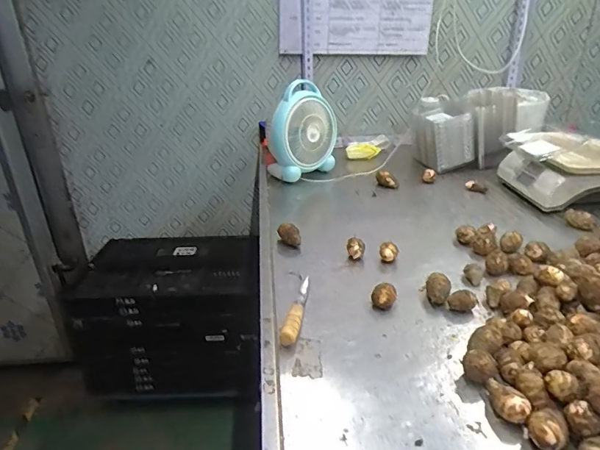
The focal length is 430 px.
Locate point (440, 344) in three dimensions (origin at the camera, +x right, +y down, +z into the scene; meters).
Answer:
(0.205, 0.174, 0.628)

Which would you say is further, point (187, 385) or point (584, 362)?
point (187, 385)

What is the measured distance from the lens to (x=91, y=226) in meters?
1.649

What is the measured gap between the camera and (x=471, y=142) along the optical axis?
122.0 centimetres

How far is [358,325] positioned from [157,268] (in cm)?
95.4

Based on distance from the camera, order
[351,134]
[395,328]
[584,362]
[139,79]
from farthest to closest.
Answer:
[351,134] > [139,79] > [395,328] > [584,362]

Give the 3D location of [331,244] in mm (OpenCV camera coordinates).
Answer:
(67, 42, 917)

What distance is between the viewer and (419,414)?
520 mm

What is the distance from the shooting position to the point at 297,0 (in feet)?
4.322

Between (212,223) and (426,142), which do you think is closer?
(426,142)

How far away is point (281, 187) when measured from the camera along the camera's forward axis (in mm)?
1200

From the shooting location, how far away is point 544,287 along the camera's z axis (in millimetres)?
685

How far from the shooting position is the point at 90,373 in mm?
1435

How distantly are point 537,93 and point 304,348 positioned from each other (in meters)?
1.257

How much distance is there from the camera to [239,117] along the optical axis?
1.527 m

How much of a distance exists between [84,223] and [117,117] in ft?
1.482

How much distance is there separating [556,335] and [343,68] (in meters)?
1.110

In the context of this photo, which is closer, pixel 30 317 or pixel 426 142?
pixel 426 142

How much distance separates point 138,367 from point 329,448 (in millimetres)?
1090

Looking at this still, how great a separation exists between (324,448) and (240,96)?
123.3 centimetres

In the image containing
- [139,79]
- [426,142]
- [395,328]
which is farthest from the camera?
[139,79]

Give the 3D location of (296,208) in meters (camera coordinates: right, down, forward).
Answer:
(-0.009, -0.043, 1.121)

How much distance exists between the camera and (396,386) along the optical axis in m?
0.558
